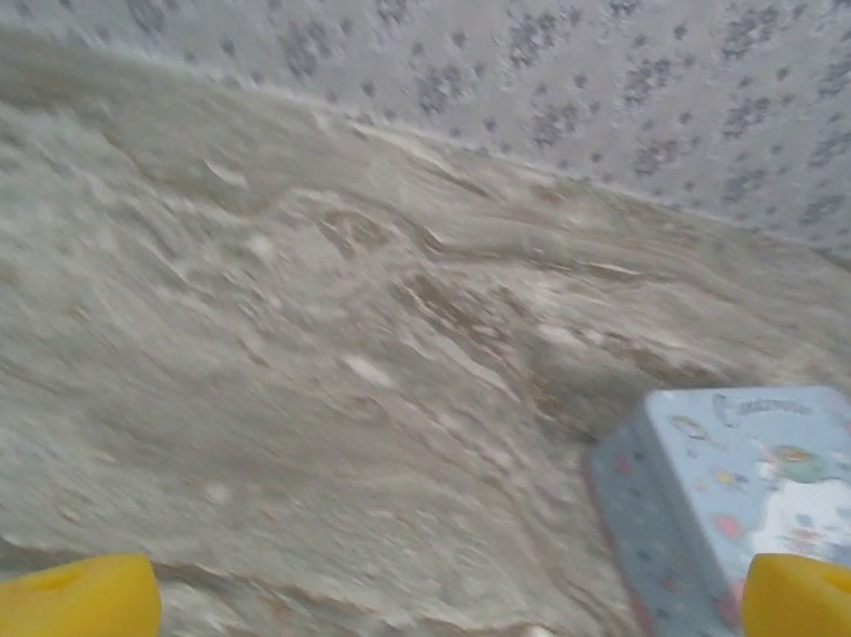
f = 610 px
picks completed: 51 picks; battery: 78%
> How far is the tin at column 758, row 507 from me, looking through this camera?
Approximately 0.315 m.
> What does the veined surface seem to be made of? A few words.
Marble or marble-look stone
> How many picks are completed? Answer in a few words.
51 picks
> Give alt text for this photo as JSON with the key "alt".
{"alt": "A light blue decorated box on a marbled surface, with floral-patterned material behind and yellow gripper fingertips at the bottom corners"}
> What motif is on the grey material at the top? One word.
Floral
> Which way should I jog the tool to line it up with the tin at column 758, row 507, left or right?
Right.
